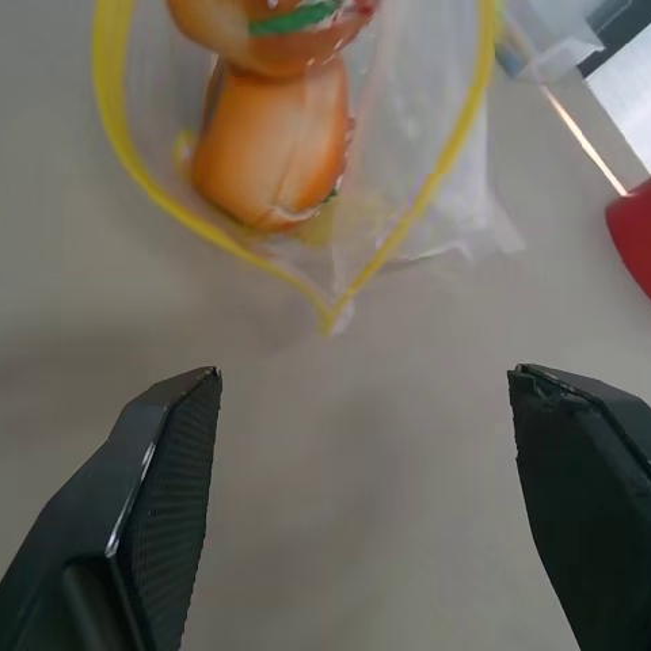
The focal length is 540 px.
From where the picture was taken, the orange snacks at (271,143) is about 5.6 inches away.
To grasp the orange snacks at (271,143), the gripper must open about 1.7 inches.
